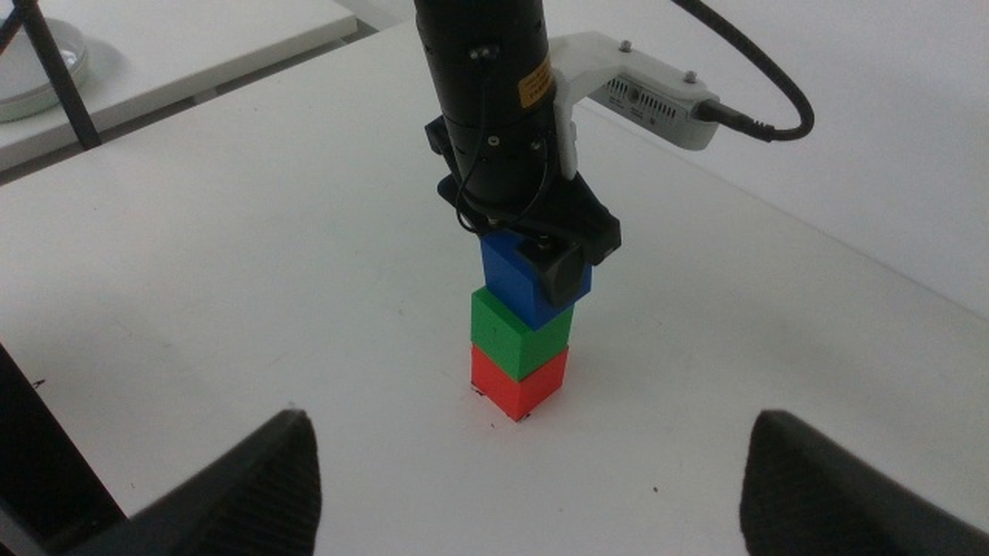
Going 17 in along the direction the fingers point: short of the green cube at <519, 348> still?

No

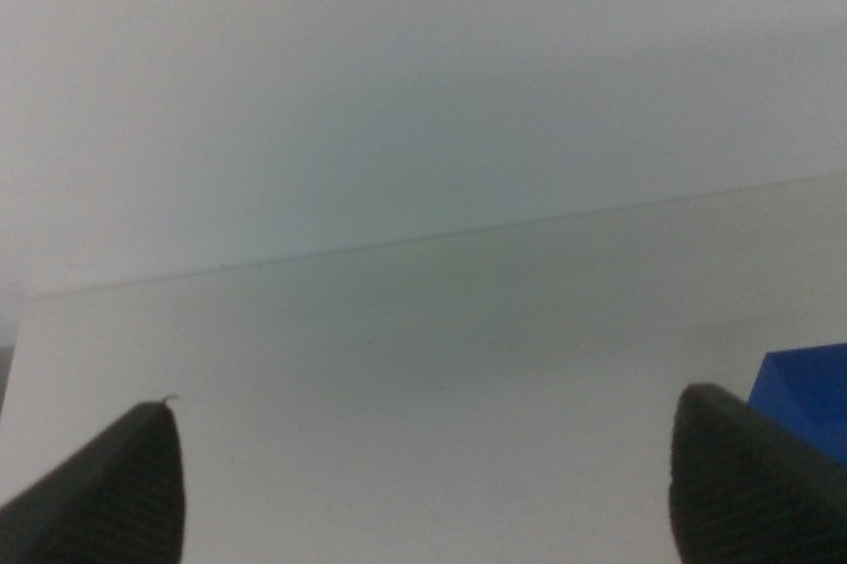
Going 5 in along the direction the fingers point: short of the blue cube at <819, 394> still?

Yes

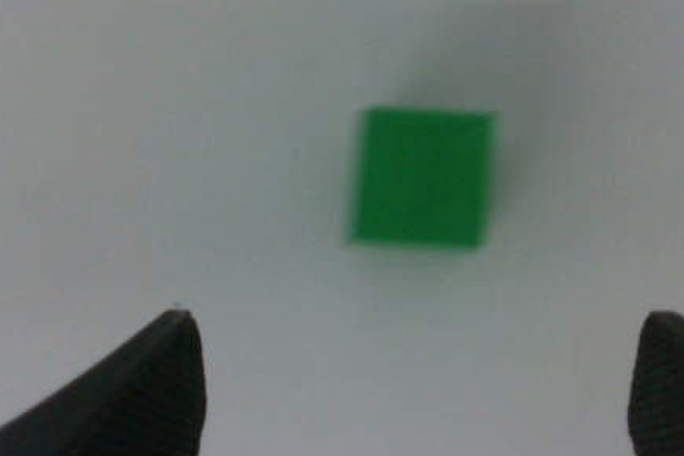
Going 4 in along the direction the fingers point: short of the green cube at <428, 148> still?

Yes

